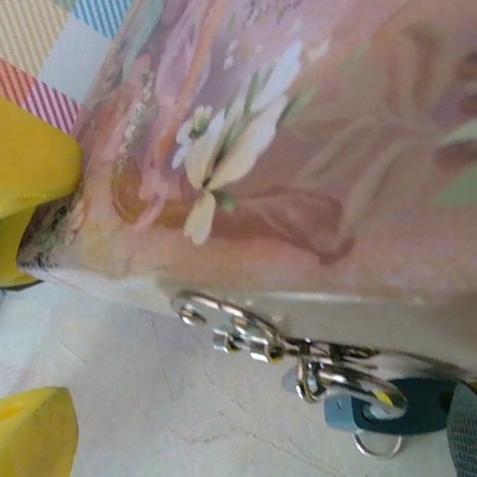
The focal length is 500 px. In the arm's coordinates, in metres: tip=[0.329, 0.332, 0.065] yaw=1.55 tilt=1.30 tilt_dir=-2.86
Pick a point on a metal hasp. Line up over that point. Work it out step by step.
Metal hasp: at (243, 330)
Where the gripper would land: (426, 462)
Error right in the picture ≈ 0.018 m, after correcting for the viewing angle (in raw pixels, the point is left of the landing spot)
Error up in the picture ≈ 0.002 m
Picture right, in the arm's axes = (cos(yaw), sin(yaw)) = (cos(1.55), sin(1.55)) = (0.021, 1.000)
Picture up, in the arm's axes = (-sin(yaw), cos(yaw)) = (-1.000, 0.021)
Move = error right × picture right + error up × picture up = 0.018 × (0.021, 1.000) + 0.002 × (-1.000, 0.021) = (-0.002, 0.018) m
Target = tip + move = (0.329, 0.332) + (-0.002, 0.018) = (0.327, 0.350) m
Length of the move = √((-0.002)² + 0.018²) = 0.018 m
Lined up already (within 0.02 m)? 0.018 < 0.02, so yes
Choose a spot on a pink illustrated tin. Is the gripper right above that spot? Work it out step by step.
Pink illustrated tin: at (388, 106)
Where the gripper would land: (426, 462)
Error right in the picture ≈ 0.055 m, after correcting for the viewing angle (in raw pixels, the point is left of the landing spot)
Error up in the picture ≈ 0.009 m
Picture right, in the arm's axes = (cos(yaw), sin(yaw)) = (cos(1.55), sin(1.55)) = (0.021, 1.000)
Picture up, in the arm's axes = (-sin(yaw), cos(yaw)) = (-1.000, 0.021)
Move = error right × picture right + error up × picture up = 0.055 × (0.021, 1.000) + 0.009 × (-1.000, 0.021) = (-0.008, 0.055) m
Target = tip + move = (0.329, 0.332) + (-0.008, 0.055) = (0.321, 0.387) m
Length of the move = √((-0.008)² + 0.055²) = 0.056 m
Lined up (within 0.02 m)? 0.056 ≥ 0.02, so no
